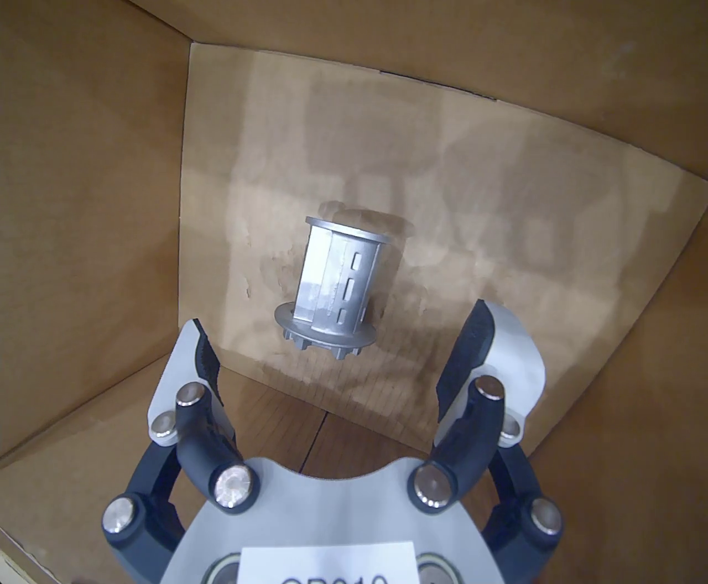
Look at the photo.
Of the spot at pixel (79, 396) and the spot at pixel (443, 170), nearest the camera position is the spot at pixel (443, 170).
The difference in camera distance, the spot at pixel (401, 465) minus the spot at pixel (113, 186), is -7.9cm.
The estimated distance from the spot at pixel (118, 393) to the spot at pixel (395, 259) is 20.7cm.
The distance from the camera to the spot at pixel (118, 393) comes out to 17.7cm.
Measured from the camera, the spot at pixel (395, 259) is 15.7cm away.
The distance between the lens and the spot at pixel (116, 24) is 10.7cm.
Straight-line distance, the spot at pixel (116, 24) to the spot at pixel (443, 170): 17.1cm.
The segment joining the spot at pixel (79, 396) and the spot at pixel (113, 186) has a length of 13.2cm.
